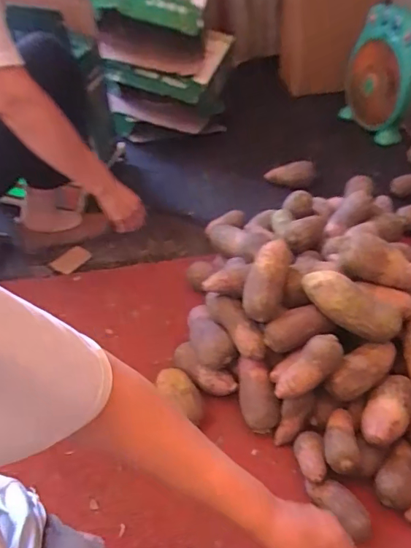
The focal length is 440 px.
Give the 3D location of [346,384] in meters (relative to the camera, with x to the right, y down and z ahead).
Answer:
(0.256, 0.203, 0.745)

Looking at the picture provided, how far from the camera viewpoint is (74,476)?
2.543ft

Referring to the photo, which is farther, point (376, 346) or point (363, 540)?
point (376, 346)

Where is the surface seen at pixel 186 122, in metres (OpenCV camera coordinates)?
(-0.034, -0.422, 1.503)

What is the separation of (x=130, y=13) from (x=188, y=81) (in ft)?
0.680

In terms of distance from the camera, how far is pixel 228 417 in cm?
84.9

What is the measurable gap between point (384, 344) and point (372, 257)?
16.2 centimetres

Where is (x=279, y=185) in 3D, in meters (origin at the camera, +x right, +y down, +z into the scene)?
(0.247, -0.247, 1.446)

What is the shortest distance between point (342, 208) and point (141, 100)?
67.8cm

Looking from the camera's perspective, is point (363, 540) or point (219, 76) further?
point (219, 76)

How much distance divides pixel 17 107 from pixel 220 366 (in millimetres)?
556

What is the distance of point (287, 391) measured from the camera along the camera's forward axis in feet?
2.431

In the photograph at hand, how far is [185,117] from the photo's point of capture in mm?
1487

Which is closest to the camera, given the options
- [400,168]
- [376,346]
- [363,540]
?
[363,540]

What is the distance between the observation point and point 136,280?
3.811ft

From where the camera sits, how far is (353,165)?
1601 millimetres

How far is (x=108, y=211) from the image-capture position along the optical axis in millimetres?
1056

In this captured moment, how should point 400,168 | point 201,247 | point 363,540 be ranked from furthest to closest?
point 400,168, point 201,247, point 363,540

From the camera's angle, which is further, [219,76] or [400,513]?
[219,76]

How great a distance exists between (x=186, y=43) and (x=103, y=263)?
0.621 meters

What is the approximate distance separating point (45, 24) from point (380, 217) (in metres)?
0.769

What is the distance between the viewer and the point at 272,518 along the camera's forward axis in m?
0.369

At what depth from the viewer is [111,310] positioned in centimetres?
113.5
